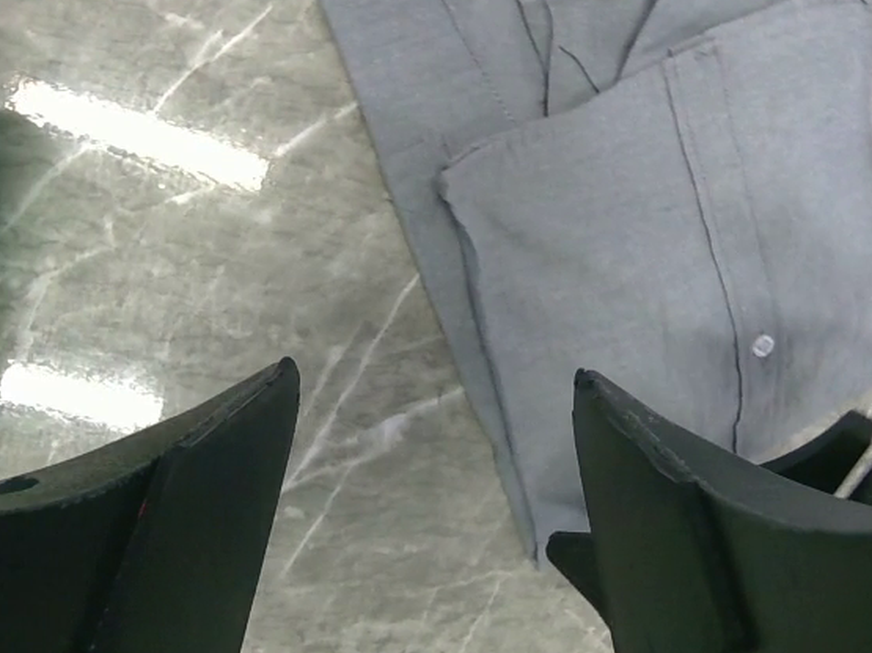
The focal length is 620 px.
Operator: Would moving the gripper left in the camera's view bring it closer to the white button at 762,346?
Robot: no
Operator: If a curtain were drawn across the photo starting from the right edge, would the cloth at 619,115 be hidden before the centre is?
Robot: yes
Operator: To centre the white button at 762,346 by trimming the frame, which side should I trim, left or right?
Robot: left
